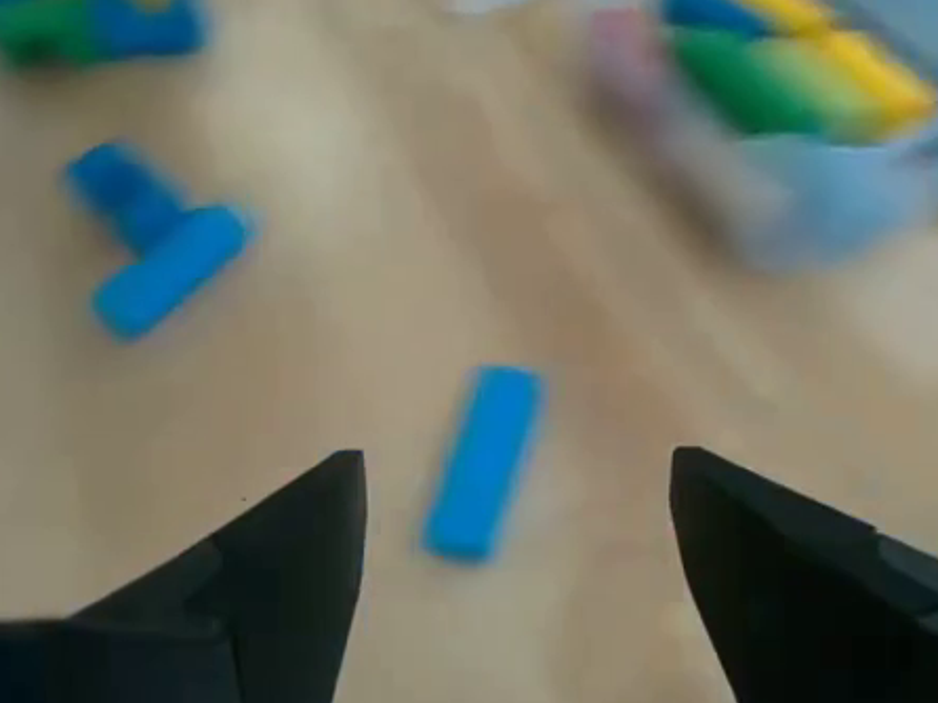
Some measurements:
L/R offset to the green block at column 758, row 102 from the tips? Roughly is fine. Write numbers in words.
right by twelve centimetres
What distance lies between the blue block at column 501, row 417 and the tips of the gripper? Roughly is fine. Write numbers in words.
sixteen centimetres
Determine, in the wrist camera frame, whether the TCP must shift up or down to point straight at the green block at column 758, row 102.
up
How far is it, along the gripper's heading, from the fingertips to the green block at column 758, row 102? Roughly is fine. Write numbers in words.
twenty-two centimetres
